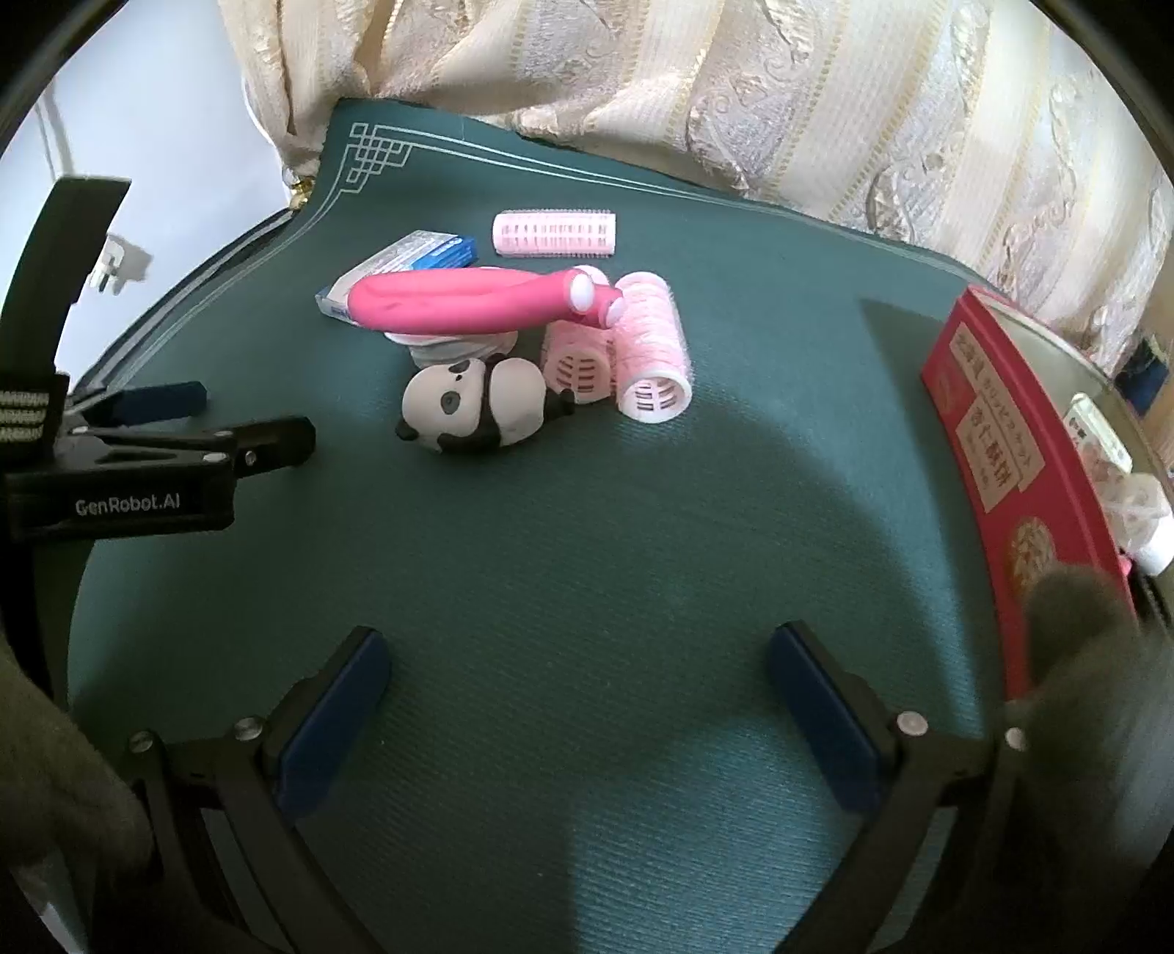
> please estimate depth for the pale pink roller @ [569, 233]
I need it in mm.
About 225 mm.
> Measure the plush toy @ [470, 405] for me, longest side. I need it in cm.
About 5.0 cm.
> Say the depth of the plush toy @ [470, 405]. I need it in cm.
About 13.2 cm.
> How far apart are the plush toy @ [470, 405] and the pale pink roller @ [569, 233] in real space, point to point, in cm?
About 15.7 cm.
